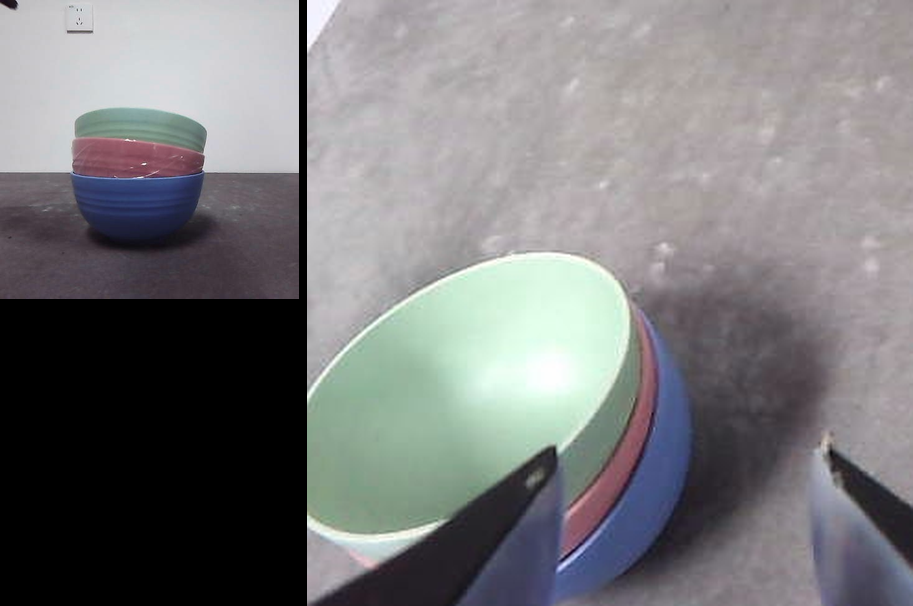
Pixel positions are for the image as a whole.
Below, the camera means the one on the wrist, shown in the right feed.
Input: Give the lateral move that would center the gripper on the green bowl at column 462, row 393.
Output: 10.7 centimeters to the left.
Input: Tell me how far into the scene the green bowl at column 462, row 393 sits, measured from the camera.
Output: 39.8 centimeters.
